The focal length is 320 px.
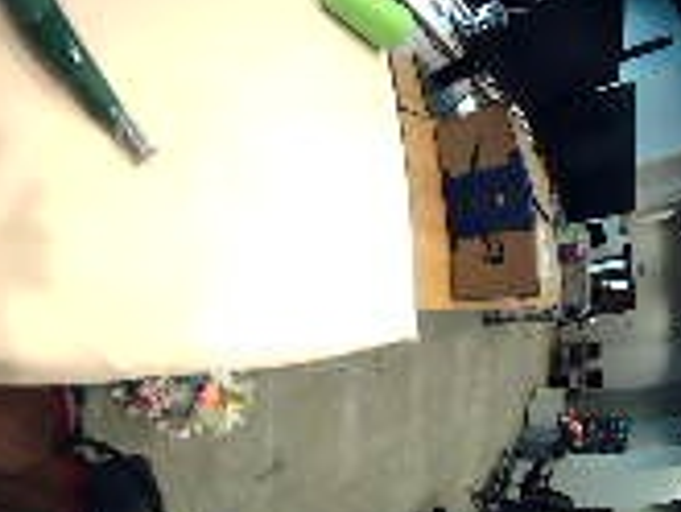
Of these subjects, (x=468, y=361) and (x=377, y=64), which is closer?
(x=377, y=64)

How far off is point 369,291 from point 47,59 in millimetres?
406

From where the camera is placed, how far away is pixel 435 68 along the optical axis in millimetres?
792

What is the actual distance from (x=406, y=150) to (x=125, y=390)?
3.354ft

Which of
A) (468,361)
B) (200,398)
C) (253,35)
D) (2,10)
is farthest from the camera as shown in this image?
(468,361)

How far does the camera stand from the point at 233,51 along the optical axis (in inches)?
11.22

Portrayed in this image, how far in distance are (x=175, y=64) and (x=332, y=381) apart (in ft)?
4.55

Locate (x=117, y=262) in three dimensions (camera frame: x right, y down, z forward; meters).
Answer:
(-0.158, 0.007, 0.192)

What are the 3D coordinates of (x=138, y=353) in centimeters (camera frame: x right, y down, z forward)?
(-14.3, 7.5, 19.7)

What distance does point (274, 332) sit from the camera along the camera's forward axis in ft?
0.94

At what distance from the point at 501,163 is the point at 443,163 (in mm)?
132

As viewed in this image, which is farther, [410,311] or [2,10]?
[410,311]

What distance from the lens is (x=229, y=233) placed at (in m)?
0.26

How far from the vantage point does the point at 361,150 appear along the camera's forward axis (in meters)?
0.42

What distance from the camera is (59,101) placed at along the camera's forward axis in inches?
6.31

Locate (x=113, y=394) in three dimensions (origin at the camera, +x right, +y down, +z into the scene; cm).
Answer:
(-67.7, 46.0, 78.7)

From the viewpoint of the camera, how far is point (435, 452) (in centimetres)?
210.5

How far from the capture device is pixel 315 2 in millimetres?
408

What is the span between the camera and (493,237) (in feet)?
1.97

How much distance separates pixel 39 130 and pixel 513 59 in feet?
2.75

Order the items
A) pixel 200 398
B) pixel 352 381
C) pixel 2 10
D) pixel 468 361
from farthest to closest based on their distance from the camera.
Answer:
pixel 468 361 > pixel 352 381 > pixel 200 398 > pixel 2 10

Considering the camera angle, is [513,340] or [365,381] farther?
[513,340]

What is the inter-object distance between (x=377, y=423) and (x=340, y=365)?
48.8 cm
